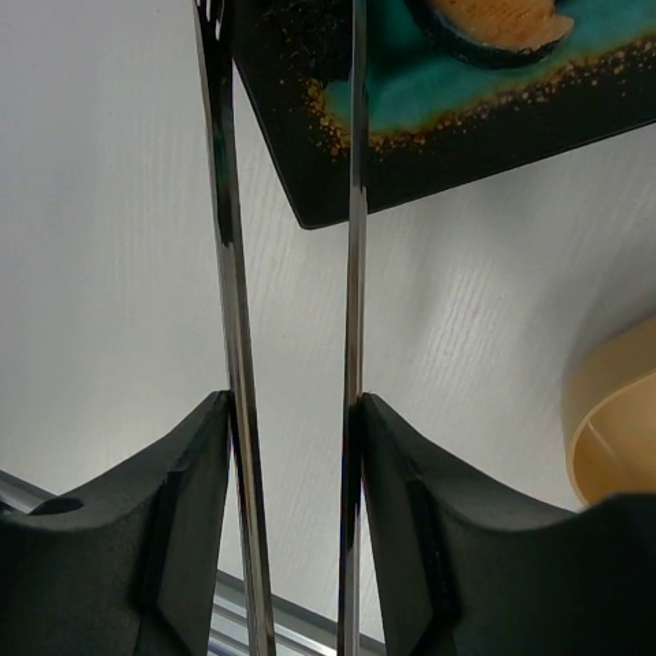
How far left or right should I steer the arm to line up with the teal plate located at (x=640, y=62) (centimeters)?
right by 10.5

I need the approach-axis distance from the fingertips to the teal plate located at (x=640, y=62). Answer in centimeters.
8.4

